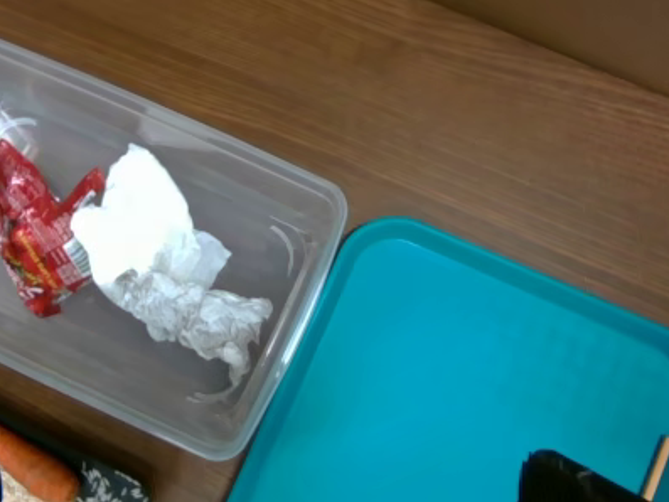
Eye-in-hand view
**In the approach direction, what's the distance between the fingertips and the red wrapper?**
30.4 centimeters forward.

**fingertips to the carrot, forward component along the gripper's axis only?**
The carrot: 22.4 centimeters.

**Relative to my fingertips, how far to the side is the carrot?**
About 16.1 centimeters to the left, I think.

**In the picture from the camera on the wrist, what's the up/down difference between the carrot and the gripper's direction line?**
Nudge it 23.1 centimeters down.

